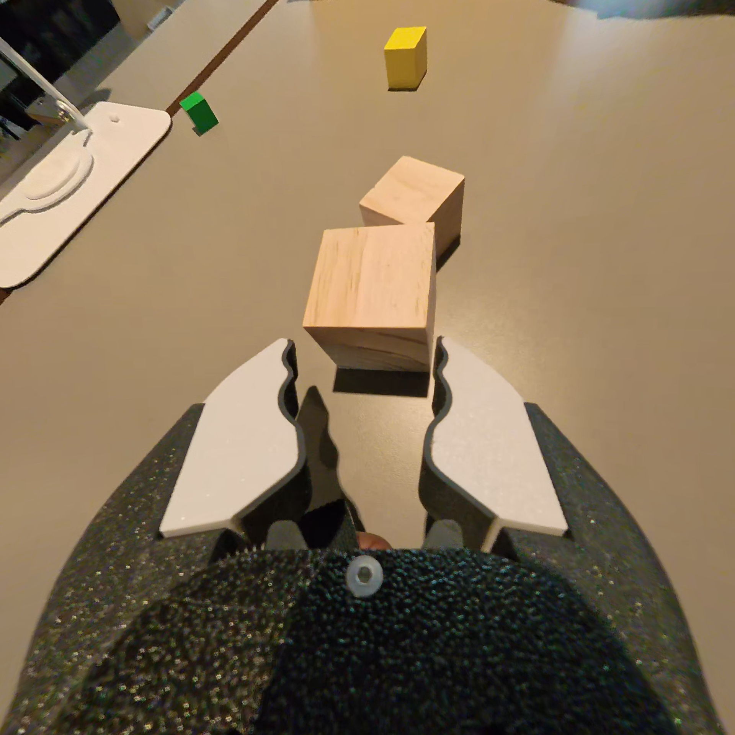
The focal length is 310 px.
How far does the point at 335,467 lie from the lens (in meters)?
0.153

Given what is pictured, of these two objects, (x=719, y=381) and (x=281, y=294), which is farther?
(x=281, y=294)

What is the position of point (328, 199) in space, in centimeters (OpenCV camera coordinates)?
(-2.8, -12.2, 22.3)

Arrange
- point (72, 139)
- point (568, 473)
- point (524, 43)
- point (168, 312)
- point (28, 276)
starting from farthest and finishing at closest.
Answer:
point (72, 139), point (28, 276), point (524, 43), point (168, 312), point (568, 473)

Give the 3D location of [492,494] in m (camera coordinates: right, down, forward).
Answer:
(0.027, 0.028, 0.067)

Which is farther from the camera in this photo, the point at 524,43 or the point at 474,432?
the point at 524,43

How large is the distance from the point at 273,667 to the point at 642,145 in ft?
0.921

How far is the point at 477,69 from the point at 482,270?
7.40 inches

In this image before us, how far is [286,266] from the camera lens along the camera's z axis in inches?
8.19

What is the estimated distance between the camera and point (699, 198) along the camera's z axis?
0.162 metres

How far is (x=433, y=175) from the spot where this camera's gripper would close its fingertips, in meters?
0.095

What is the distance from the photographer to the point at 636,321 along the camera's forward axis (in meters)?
0.147

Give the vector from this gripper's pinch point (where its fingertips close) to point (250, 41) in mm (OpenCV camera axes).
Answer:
(-128, -348, 194)

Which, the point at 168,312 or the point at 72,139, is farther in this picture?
the point at 72,139

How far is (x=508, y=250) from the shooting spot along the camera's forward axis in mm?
176

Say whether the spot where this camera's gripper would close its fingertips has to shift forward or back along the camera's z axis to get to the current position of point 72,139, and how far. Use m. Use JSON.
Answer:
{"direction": "forward", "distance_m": 0.183}

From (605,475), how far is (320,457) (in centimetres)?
12.5

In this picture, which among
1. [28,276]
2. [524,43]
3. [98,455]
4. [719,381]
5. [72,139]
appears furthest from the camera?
[72,139]

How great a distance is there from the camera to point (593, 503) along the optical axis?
66 mm

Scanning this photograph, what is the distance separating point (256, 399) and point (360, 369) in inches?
3.26

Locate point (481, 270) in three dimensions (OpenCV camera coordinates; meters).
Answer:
(0.065, -0.055, 0.175)

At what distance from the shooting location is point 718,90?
18.3 centimetres

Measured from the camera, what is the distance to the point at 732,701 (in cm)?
9.9

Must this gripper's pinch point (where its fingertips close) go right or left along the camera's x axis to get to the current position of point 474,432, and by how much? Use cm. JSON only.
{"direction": "right", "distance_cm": 2.9}

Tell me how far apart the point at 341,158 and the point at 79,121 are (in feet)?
1.018

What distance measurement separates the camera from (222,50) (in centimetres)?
34.7

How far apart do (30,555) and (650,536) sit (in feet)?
0.992
